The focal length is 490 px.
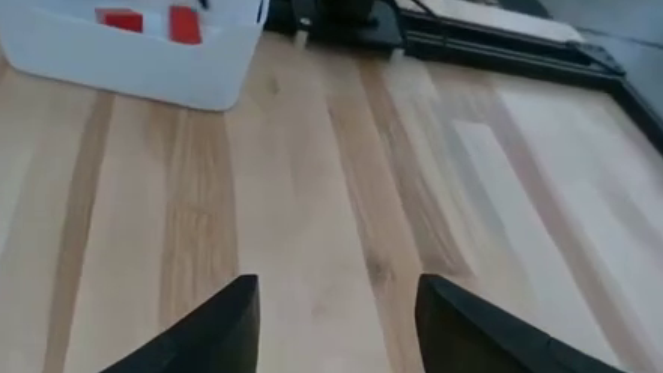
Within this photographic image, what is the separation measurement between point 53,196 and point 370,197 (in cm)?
22.1

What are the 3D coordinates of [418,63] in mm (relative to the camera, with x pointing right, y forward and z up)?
(94, 553, 134)

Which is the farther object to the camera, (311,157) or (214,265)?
(311,157)

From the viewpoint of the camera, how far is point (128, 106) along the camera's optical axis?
0.365 metres

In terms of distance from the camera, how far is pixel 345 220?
35.5 centimetres

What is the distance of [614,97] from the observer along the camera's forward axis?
0.650 m

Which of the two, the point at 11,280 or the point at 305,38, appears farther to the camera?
the point at 305,38

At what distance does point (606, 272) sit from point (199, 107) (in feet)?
1.157

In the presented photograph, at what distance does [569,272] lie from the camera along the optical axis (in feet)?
1.292

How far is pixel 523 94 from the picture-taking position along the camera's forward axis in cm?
58.2

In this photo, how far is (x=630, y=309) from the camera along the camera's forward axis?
0.386 metres

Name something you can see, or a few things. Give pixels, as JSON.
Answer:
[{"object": "white bin", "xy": [130, 30]}]

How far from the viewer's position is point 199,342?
0.231ft

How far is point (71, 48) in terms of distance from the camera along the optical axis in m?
0.339

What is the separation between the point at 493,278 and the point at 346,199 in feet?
0.400

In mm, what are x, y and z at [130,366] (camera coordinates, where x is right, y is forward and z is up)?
(-27, 63, -24)

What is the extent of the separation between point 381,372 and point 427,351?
199 mm
